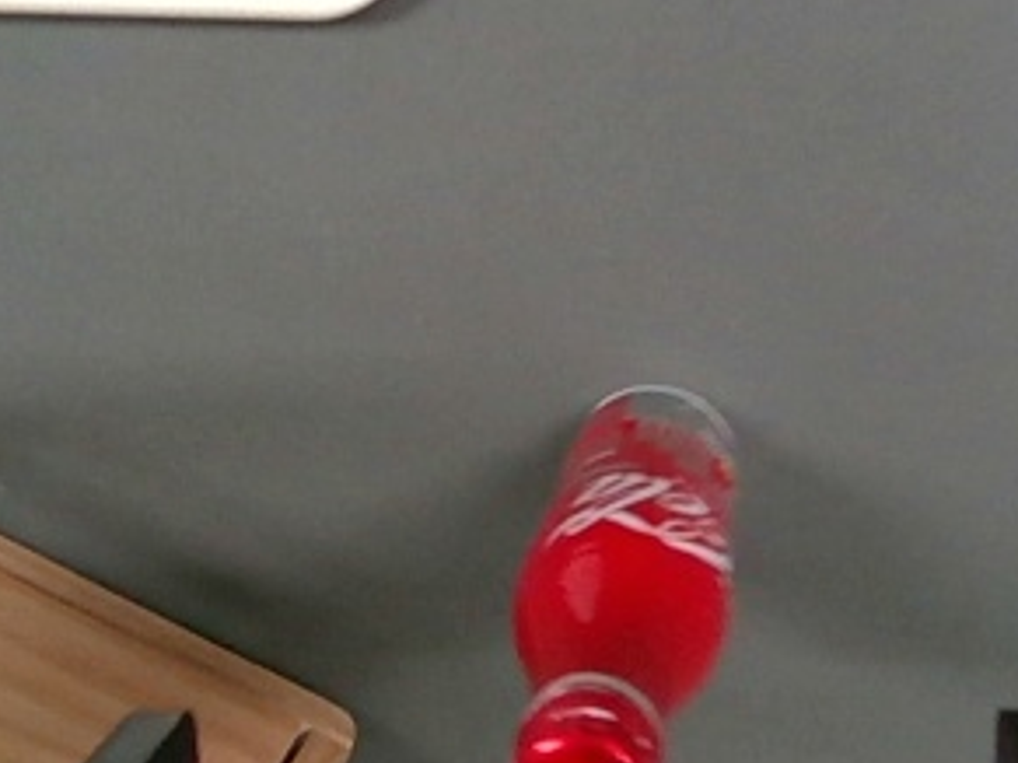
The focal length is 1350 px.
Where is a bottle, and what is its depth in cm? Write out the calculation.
Position in the image: (624, 586)
Opposite edges: (515, 618), (725, 624)
Apparent span = √((725 - 515)² + (624 - 618)²) = 210 px
Physical span ≈ 4.9 cm
Distance from the camera = focal length · physical span / apparent span = 1350 · 4.9 / 210 = 31.5 cm
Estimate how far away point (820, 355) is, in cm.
41.7
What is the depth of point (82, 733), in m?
0.370
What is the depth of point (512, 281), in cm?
41.5
